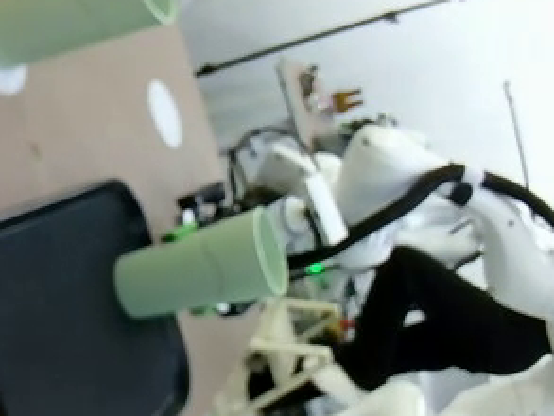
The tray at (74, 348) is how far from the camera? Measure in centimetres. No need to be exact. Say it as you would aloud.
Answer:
Fifty-seven centimetres
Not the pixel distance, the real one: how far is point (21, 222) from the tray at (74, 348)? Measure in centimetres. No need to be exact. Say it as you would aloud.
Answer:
Twelve centimetres
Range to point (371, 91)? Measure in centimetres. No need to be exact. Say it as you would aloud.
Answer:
Two hundred eighty-five centimetres
